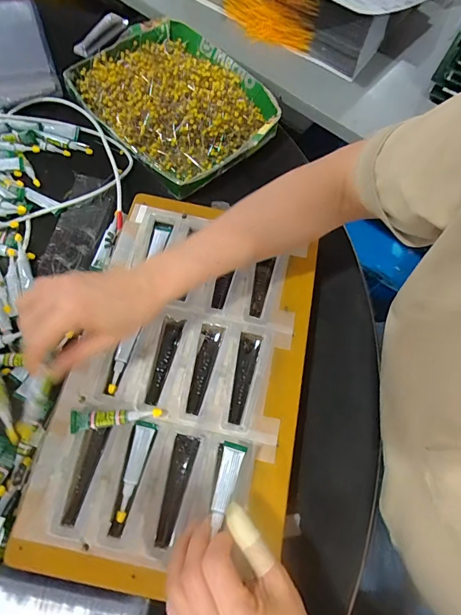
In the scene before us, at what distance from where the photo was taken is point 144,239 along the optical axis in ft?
1.475

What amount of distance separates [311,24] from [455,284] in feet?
1.800

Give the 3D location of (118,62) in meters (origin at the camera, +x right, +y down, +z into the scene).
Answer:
(-0.163, -0.356, 0.552)

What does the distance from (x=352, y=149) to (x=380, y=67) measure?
0.481 meters

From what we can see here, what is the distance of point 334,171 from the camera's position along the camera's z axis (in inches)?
13.42

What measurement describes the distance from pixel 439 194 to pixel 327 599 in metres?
0.364

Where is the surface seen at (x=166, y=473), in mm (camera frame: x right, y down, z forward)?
(-58, 152, 363)

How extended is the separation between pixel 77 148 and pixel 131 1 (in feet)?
1.270

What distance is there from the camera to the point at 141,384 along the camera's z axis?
391mm

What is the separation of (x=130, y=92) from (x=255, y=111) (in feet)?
0.586

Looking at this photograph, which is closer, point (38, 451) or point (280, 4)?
point (38, 451)

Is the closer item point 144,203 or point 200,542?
point 200,542

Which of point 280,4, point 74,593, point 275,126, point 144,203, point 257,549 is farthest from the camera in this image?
point 280,4

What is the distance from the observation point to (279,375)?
1.320ft

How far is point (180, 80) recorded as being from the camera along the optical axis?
541mm

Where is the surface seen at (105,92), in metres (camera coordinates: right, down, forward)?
(-0.177, -0.305, 0.540)

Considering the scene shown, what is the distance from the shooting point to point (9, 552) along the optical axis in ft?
1.090

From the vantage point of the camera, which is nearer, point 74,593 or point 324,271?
point 74,593

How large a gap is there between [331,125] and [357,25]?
138 millimetres

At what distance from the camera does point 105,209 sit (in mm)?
502

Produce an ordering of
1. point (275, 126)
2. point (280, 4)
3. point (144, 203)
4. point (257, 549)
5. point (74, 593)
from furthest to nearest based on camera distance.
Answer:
point (280, 4) → point (275, 126) → point (144, 203) → point (74, 593) → point (257, 549)

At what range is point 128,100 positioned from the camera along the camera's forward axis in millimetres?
534

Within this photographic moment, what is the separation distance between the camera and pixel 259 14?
632 millimetres
